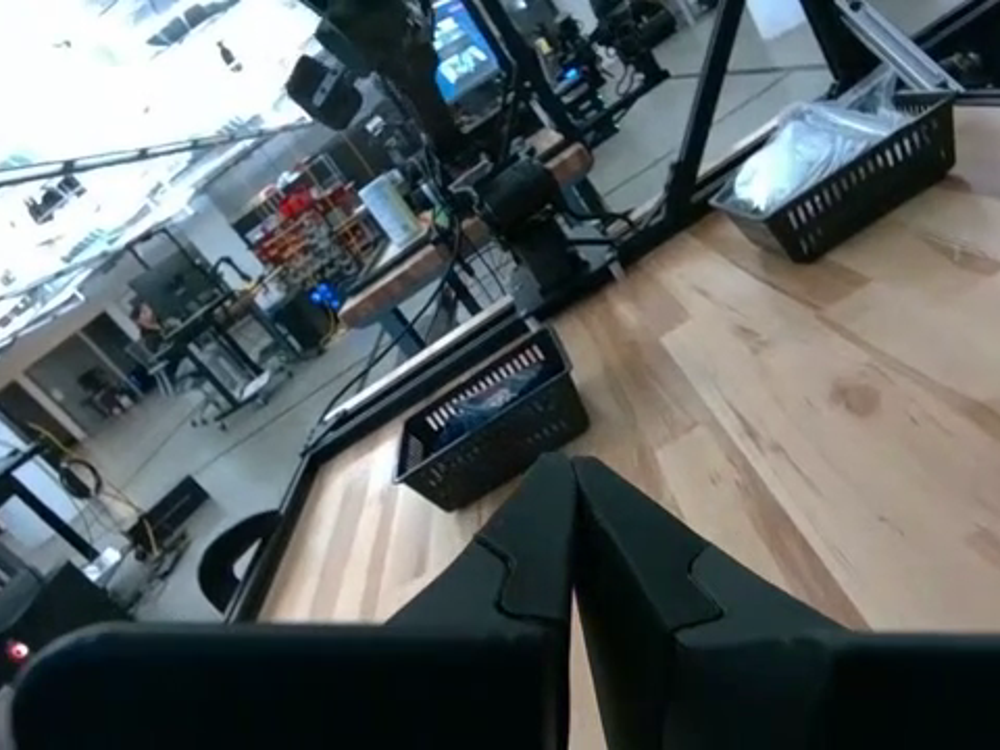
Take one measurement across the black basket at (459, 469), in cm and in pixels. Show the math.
True span: about 14.2 cm
Edge pixels: (403, 482), (569, 375)
Span in the image = sqrt((569 - 403)^2 + (482 - 375)^2) = 197 px
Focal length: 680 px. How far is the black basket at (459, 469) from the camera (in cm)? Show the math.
Distance = focal length * true span / span in the image = 680 * 14.2 / 197 = 49.0 cm
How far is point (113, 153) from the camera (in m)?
4.87
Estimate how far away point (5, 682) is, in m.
3.22
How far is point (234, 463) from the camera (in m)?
5.07
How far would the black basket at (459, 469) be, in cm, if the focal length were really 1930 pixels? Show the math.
Distance = focal length * true span / span in the image = 1930 * 14.2 / 197 = 139.1 cm
